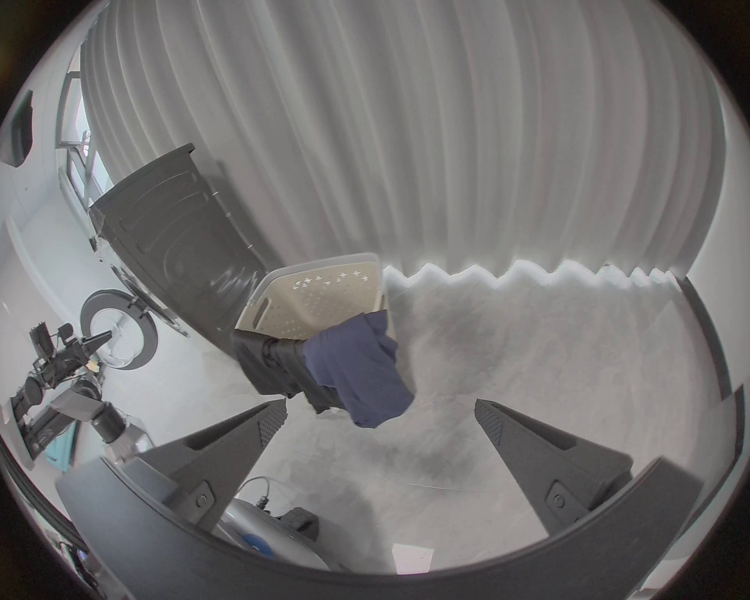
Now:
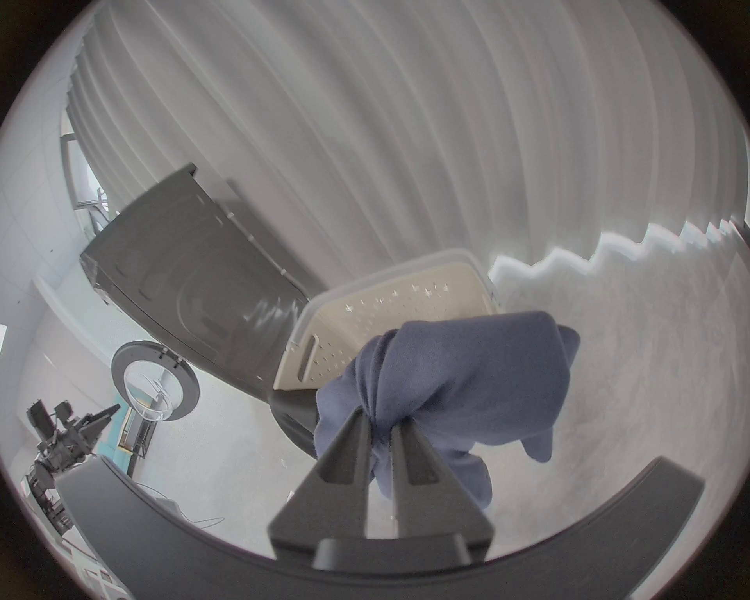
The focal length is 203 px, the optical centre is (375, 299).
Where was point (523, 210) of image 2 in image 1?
[445, 231]
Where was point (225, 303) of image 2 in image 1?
[201, 265]
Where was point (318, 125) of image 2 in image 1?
[300, 134]
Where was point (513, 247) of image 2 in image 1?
[437, 258]
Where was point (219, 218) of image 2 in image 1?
[206, 194]
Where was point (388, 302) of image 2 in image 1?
[325, 282]
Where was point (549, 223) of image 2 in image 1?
[466, 244]
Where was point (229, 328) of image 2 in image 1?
[201, 286]
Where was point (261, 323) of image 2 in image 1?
[224, 288]
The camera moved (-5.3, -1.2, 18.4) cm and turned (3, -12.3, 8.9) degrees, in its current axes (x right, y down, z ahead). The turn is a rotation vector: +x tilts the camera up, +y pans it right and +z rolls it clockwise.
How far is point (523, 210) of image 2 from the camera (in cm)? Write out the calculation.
Same point in image 1: (445, 231)
Lens distortion: too large to triangulate
Estimated depth ≈ 45.8 cm
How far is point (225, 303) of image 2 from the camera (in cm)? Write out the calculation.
Same point in image 1: (201, 265)
Lens distortion: too large to triangulate
Estimated depth ≈ 47.3 cm
